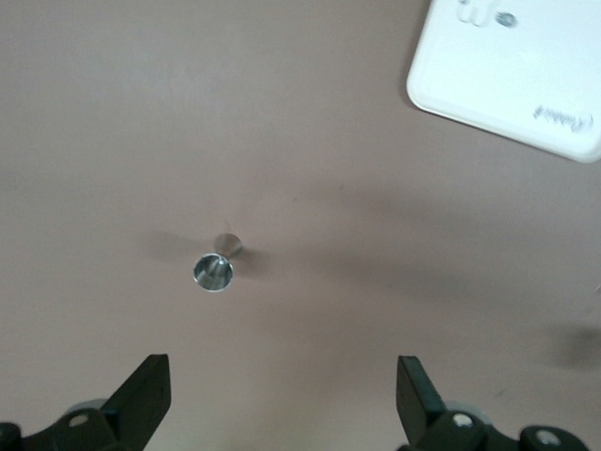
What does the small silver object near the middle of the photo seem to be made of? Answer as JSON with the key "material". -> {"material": "metal"}
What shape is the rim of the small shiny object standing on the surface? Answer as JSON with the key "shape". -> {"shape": "round"}
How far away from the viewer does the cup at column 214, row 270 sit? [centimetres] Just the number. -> 47.7
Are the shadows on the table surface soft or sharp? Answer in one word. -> Soft
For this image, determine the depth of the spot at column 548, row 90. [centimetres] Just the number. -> 52.9
